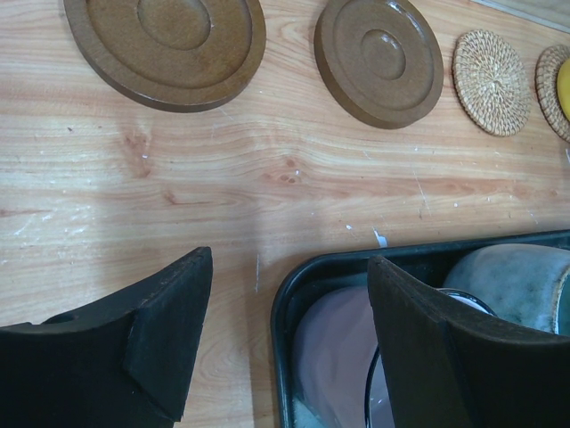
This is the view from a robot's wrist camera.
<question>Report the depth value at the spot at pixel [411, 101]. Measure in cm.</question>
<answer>25.9 cm</answer>
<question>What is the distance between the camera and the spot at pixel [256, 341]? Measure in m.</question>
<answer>0.203 m</answer>
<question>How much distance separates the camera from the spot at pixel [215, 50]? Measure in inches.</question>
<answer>8.1 in</answer>
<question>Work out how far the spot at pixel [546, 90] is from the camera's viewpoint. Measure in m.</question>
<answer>0.338 m</answer>
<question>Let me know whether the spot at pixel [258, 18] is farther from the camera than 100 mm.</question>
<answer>yes</answer>
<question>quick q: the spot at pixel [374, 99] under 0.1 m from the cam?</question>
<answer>no</answer>
